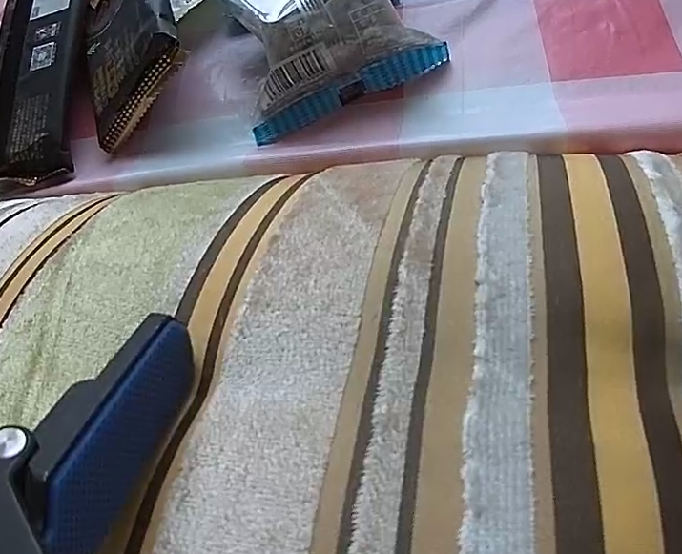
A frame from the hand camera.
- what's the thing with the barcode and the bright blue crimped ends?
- it looks like a small sealed plastic packet, maybe a snack bag.
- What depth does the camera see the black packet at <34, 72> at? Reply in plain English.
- Seen from the camera, the black packet at <34, 72> lies at a depth of 23.8 cm.
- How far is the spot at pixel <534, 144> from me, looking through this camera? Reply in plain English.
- As far as I can tell, the spot at pixel <534, 144> is 18.5 cm from the camera.
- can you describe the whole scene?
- a plush striped fabric in brown, gold, cream and pale green fills most of the view, with part of a black and blue gripper at the lower left. behind it is a pink, red and white checked covering with a few packaged items on it, some in dark wrappers and one in a clear-looking bag.
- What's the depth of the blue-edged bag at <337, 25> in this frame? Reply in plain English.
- The range from the camera to the blue-edged bag at <337, 25> is 19.3 cm.
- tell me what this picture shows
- a gripper finger reaches over a striped fabric surface, with some packets lying on a checked cloth behind it.
